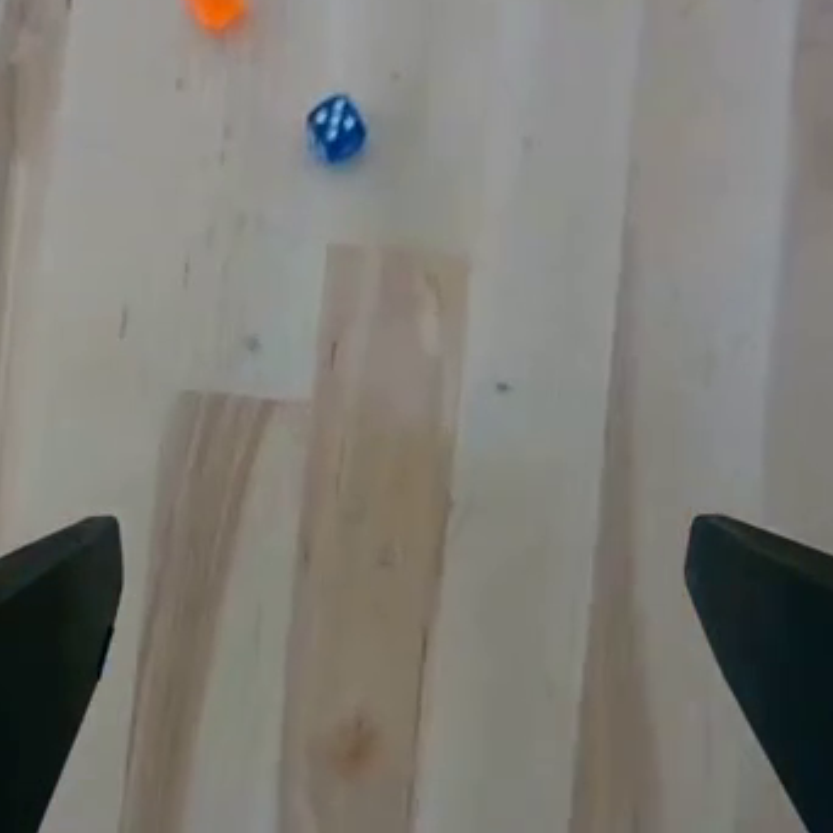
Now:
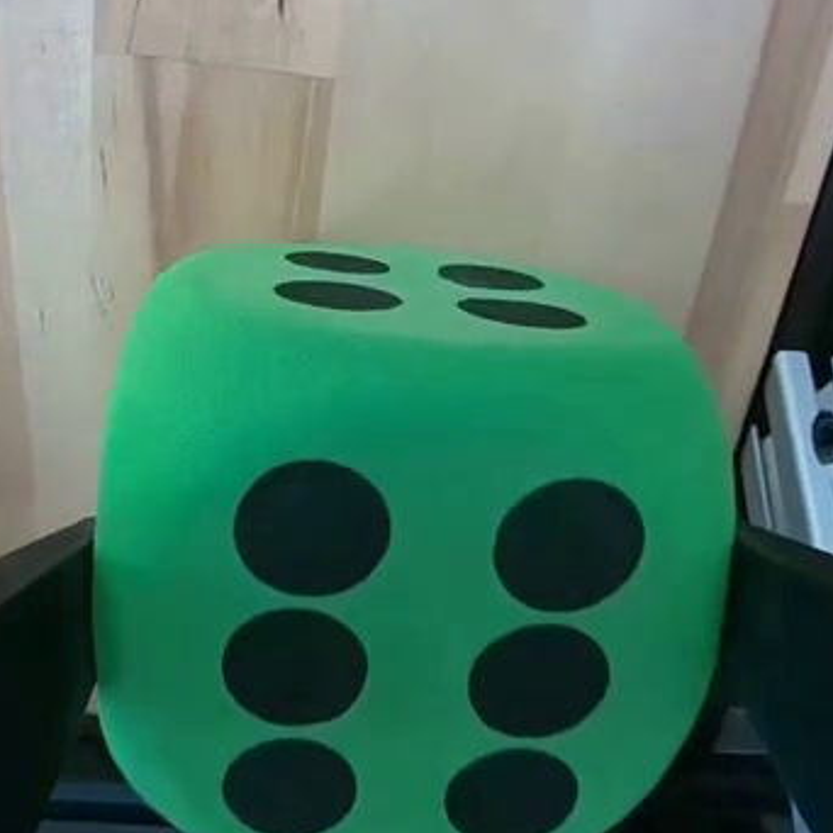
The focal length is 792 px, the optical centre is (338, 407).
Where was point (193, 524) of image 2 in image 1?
out of view
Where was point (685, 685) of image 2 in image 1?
out of view
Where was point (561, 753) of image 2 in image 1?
out of view
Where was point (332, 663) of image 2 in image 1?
out of view
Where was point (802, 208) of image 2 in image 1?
out of view
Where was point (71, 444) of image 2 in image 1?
out of view
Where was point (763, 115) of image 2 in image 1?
out of view
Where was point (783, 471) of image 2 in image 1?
out of view
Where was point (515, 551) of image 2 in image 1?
out of view
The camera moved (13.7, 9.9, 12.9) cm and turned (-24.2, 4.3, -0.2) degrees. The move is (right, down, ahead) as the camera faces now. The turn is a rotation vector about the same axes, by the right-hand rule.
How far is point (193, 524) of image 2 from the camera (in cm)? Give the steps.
In image 1: out of view, so can't triangulate
Depth by eye ≈ 8.3 cm
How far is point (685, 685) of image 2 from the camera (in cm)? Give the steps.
In image 1: out of view, so can't triangulate
Depth by eye ≈ 9.1 cm
